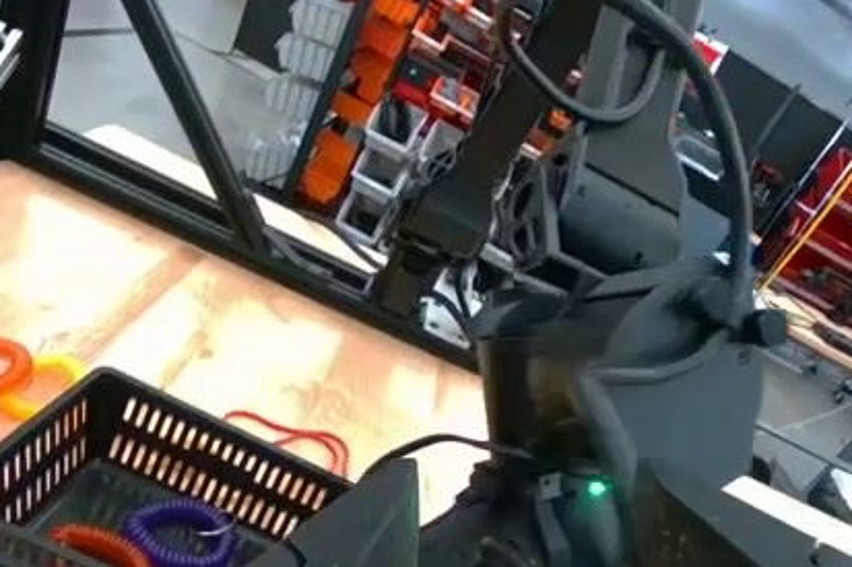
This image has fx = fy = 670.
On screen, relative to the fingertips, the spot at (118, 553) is lower.
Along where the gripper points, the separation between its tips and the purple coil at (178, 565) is 6.9 in.
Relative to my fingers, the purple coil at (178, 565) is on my left.
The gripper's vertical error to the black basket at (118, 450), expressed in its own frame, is 4.4 in down.
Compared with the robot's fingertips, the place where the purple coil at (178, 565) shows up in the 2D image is lower.
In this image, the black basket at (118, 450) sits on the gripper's left.
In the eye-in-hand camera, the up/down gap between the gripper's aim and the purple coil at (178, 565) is 5.8 in down.
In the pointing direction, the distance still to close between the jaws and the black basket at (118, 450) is 8.8 in.
